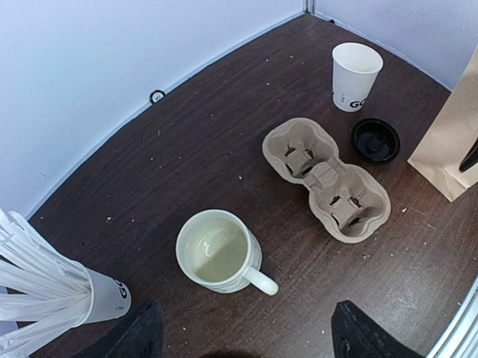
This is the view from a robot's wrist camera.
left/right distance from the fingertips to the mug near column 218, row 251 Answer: 4.3cm left
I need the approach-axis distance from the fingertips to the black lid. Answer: 33.6cm
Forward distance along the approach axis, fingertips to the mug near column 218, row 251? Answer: 21.8cm
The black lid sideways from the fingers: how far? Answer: 22.5cm right
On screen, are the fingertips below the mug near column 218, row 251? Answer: yes
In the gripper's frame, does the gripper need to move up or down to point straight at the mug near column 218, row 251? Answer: down
